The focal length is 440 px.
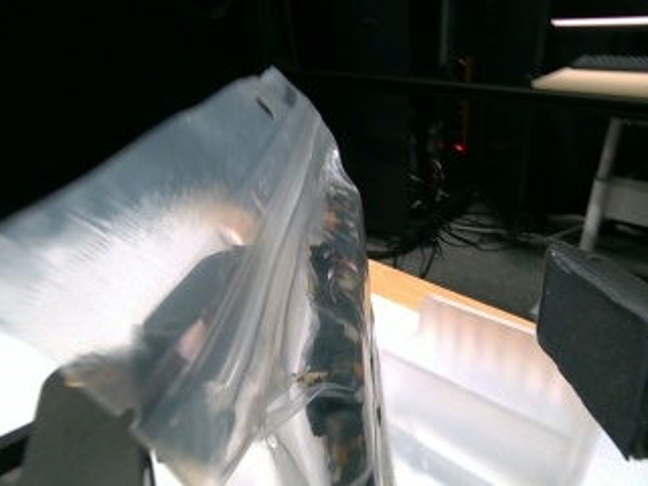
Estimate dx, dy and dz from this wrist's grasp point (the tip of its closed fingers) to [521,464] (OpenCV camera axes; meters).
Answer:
(0.102, 0.129, 0.146)

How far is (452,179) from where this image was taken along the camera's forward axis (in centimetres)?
209.7

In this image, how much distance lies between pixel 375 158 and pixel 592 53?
0.823m

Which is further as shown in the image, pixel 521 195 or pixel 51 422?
pixel 521 195

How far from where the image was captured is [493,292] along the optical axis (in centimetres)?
157.8

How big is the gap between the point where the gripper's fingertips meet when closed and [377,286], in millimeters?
373

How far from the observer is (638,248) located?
168.9 centimetres

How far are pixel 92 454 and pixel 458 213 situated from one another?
2.179 meters

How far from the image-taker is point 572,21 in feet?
4.204

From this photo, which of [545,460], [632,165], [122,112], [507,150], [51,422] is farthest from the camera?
[507,150]

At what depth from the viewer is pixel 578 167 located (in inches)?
67.76

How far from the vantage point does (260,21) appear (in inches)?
55.92

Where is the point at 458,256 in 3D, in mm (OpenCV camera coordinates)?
(569, 55, 1817)

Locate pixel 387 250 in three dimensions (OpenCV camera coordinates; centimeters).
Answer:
(27.9, 3.0, 189.2)

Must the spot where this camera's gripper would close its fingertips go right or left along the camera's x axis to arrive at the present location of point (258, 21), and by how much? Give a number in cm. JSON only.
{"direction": "left", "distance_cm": 22.6}

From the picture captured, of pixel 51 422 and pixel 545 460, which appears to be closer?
pixel 51 422

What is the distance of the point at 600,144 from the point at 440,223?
71.6 centimetres

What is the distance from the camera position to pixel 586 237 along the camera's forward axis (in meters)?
1.528

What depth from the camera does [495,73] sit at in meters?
1.669

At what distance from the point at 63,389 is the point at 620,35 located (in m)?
1.651

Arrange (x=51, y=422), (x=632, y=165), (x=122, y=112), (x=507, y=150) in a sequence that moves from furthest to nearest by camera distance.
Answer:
(x=507, y=150), (x=632, y=165), (x=122, y=112), (x=51, y=422)

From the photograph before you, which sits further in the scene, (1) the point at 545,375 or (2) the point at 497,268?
(2) the point at 497,268

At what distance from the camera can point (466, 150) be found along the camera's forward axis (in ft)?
6.832

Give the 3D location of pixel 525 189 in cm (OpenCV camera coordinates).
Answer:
(79.5, -21.2, 167.4)

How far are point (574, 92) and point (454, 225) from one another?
3.823 ft

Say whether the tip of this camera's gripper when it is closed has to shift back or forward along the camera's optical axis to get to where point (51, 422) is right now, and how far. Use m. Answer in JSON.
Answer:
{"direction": "back", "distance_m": 0.055}

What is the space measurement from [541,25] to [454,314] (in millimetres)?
1391
